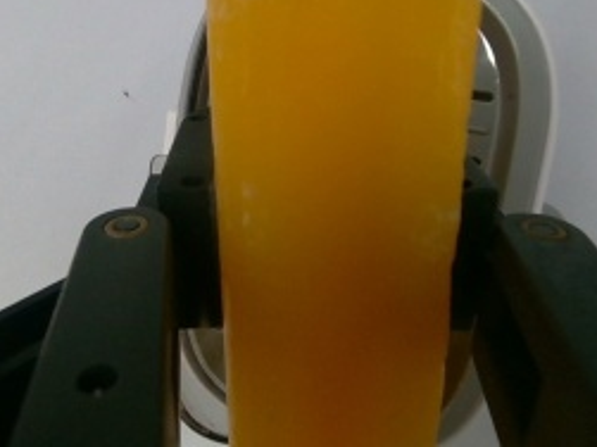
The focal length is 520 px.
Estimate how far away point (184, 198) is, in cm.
8.4
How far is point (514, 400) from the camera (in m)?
0.069
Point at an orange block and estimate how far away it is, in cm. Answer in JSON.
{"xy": [336, 115], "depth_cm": 7.0}
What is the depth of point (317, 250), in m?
0.073
